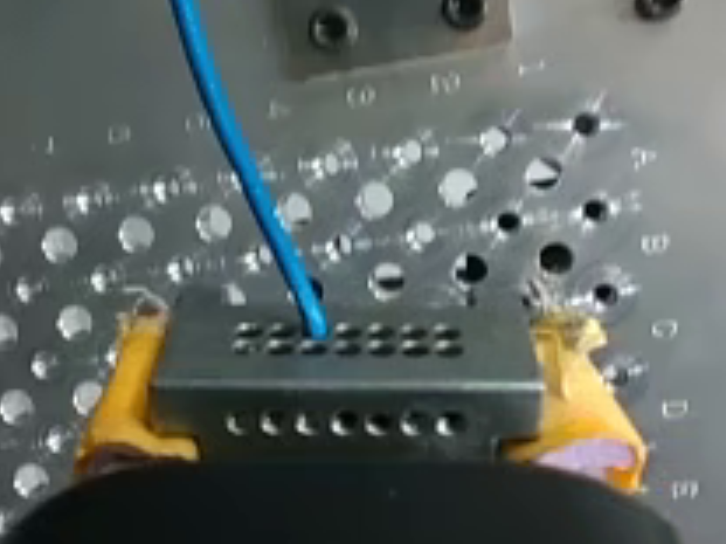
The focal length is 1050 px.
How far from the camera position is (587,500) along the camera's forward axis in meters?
0.086

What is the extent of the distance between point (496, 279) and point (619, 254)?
0.095 feet

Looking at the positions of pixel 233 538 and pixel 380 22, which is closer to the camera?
pixel 233 538

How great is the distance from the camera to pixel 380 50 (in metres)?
0.241

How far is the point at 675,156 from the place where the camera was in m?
0.242

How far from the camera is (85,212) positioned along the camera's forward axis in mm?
260

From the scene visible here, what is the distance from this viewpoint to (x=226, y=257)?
258mm

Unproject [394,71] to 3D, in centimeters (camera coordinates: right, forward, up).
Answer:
(0.7, 24.6, 4.7)

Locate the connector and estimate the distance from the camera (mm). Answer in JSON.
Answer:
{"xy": [341, 373], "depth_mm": 114}

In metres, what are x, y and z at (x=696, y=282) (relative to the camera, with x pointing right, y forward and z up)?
(0.077, 0.246, -0.002)

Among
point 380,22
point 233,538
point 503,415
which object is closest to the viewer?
point 233,538

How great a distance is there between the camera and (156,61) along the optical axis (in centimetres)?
25.3

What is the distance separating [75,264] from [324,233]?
64mm

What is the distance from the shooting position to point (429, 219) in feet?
0.823

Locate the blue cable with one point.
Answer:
(229, 135)

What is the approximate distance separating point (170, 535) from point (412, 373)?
1.54 inches

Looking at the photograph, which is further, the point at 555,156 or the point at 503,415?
the point at 555,156

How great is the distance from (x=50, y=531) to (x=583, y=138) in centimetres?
18.6

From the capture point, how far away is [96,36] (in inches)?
9.98
